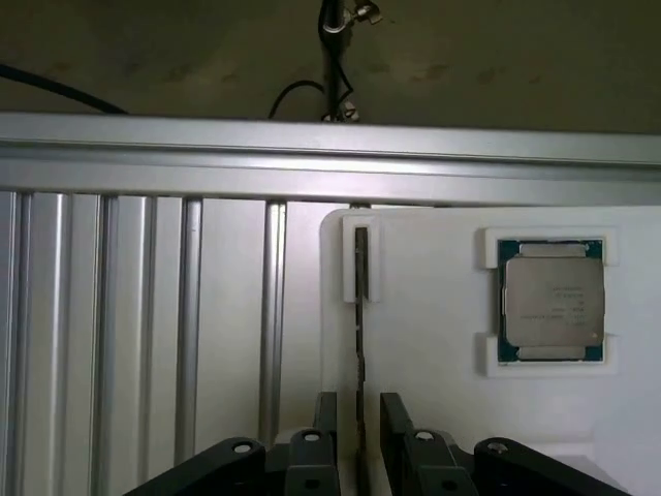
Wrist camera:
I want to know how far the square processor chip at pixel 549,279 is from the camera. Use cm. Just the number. 17.0
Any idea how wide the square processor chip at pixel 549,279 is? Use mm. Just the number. 43
